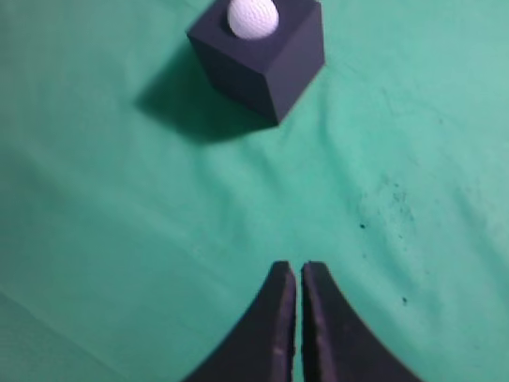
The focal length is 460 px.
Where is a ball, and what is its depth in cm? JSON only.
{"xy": [251, 13], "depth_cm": 36.1}
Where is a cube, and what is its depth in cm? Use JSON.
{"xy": [269, 57], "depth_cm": 36.0}
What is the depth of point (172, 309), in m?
0.37
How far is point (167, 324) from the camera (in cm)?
36.4
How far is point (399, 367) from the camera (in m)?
0.07
